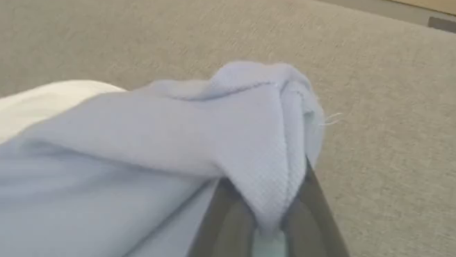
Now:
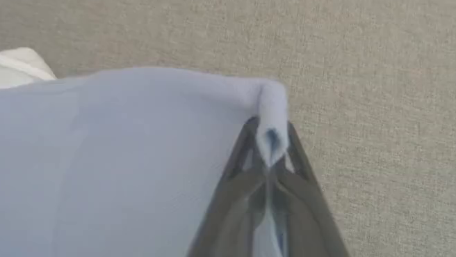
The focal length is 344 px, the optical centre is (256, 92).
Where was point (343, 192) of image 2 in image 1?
out of view
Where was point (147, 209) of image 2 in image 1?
out of view
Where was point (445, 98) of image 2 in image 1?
out of view
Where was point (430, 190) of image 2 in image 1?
out of view
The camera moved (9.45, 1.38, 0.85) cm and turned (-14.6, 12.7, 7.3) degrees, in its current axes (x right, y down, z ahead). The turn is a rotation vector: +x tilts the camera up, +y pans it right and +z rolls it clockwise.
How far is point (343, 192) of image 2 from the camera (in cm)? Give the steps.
Same point in image 1: out of view, so can't triangulate
Depth by eye ≈ 21.0 cm
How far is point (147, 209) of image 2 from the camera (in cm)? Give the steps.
Same point in image 1: out of view, so can't triangulate
Depth by eye ≈ 17.2 cm
